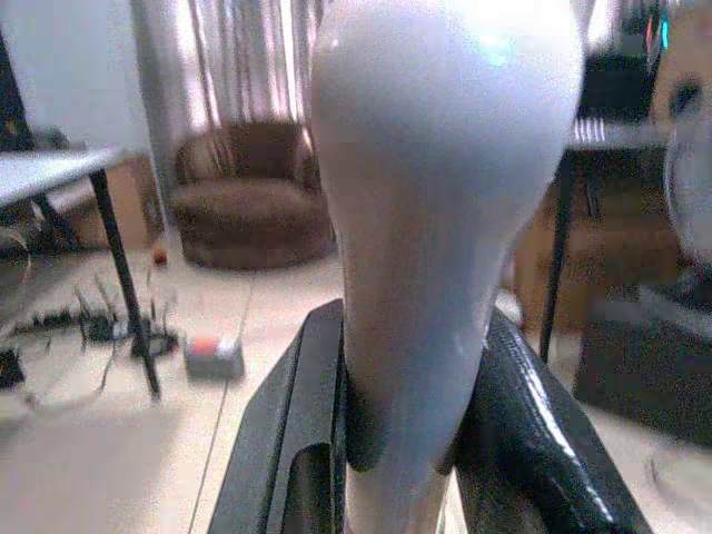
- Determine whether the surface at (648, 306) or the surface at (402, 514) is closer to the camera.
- The surface at (402, 514).
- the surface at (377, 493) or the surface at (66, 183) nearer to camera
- The surface at (377, 493).
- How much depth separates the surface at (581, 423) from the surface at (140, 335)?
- 106.2 centimetres.
